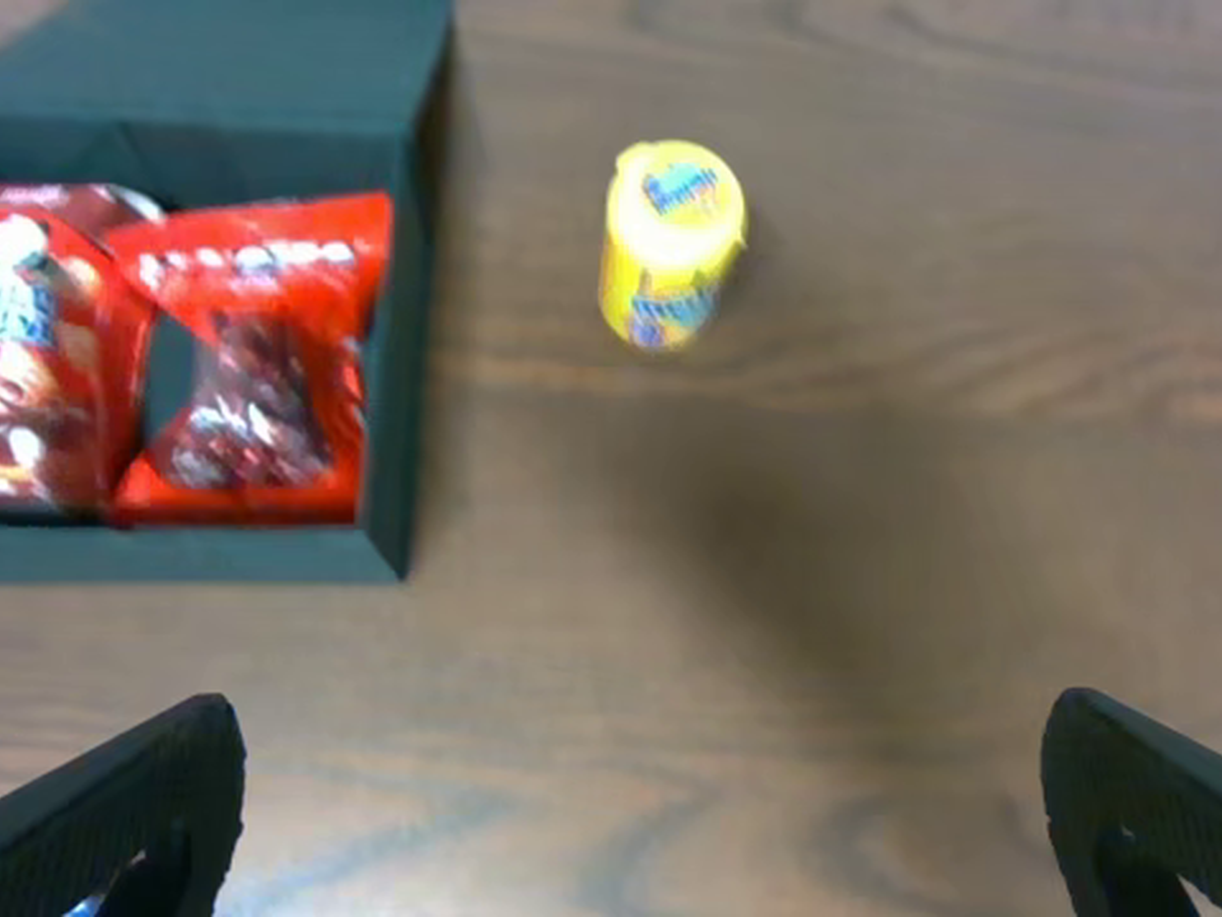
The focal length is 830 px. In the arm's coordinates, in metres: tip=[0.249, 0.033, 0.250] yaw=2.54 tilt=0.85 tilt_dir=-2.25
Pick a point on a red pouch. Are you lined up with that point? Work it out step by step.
Red pouch: at (24, 403)
Where the gripper would land if lowered straight down: (579, 800)
Error right in the picture ≈ -0.220 m
Error up in the picture ≈ 0.138 m
Picture right, in the arm's axes = (cos(yaw), sin(yaw)) = (cos(2.54), sin(2.54)) = (-0.824, 0.566)
Picture up, in the arm's axes = (-sin(yaw), cos(yaw)) = (-0.566, -0.824)
Move = error right × picture right + error up × picture up = -0.220 × (-0.824, 0.566) + 0.138 × (-0.566, -0.824) = (0.103, -0.238) m
New position = tip + move = (0.249, 0.033) + (0.103, -0.238) = (0.352, -0.205) m
Length of the move = √(0.103² + (-0.238)²) = 0.259 m
Lined up (within 0.02 m)? 0.259 ≥ 0.02, so no
